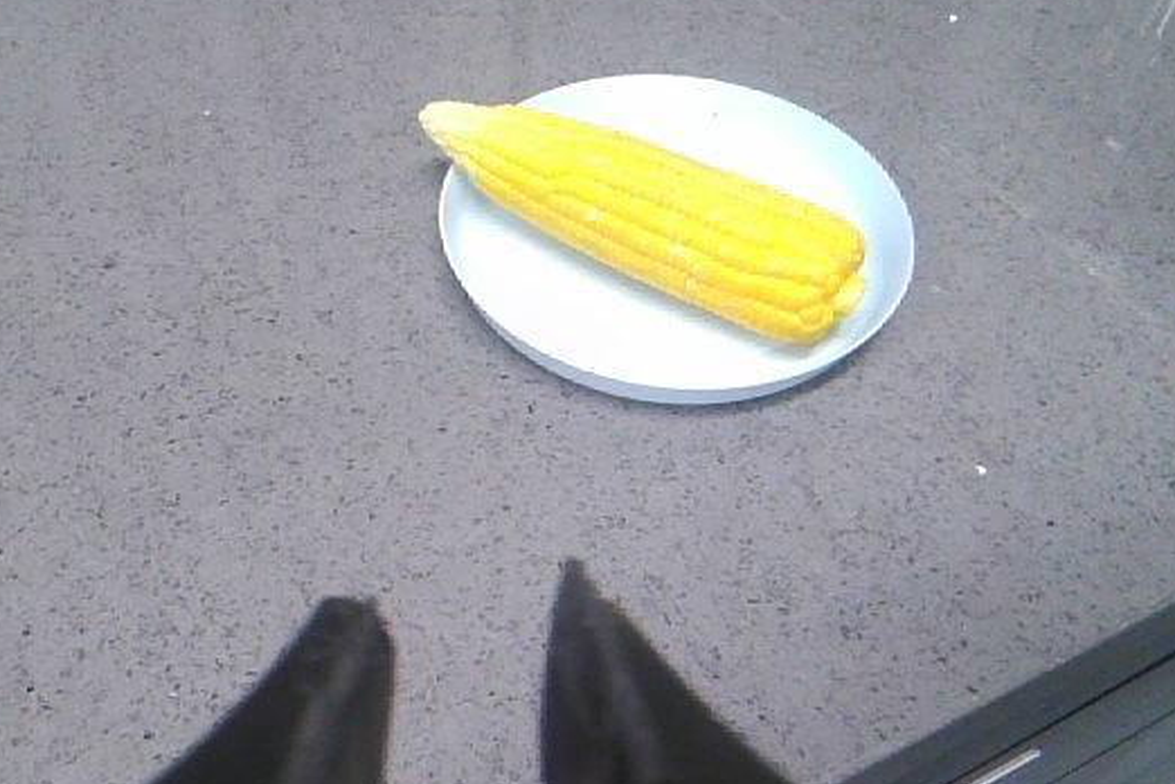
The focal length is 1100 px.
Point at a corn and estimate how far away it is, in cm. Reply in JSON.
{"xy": [716, 237], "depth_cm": 38.9}
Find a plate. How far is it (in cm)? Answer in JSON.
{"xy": [615, 336], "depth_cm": 41.1}
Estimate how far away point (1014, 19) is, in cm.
55.3
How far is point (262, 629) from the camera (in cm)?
34.1
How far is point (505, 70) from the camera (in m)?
0.527
